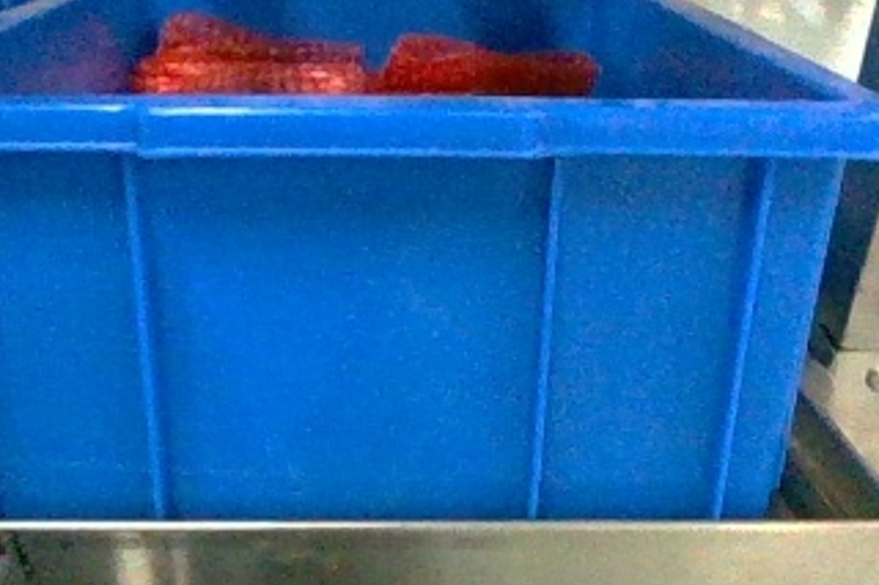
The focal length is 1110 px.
To be in line with the large bright-blue plastic bin at (x=171, y=306), the fingertips should slide 7.6 centimeters left.
